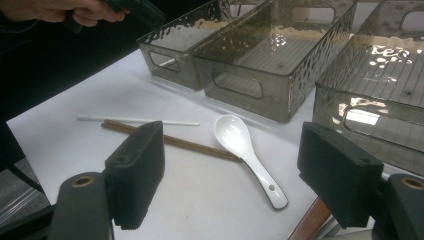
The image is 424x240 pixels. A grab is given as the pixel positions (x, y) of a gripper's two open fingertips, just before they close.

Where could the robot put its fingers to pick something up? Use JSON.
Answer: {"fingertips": [[232, 169], [264, 150]]}

